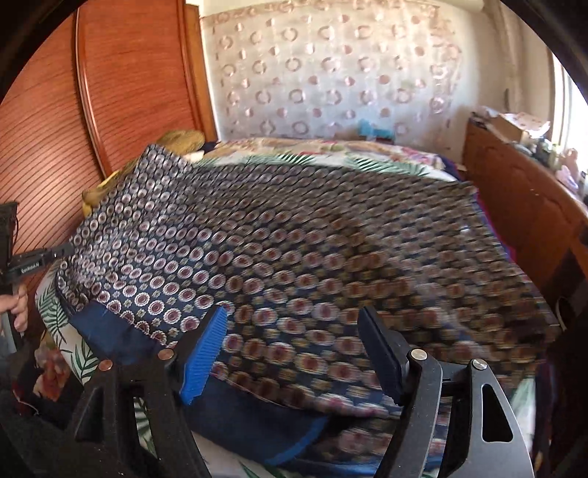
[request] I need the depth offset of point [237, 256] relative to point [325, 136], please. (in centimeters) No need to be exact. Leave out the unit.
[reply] -158
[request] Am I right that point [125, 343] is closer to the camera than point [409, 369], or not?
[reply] no
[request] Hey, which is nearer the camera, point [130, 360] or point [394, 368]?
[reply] point [394, 368]
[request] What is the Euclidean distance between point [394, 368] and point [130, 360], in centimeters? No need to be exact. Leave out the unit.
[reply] 26
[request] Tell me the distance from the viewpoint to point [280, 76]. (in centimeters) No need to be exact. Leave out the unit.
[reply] 156
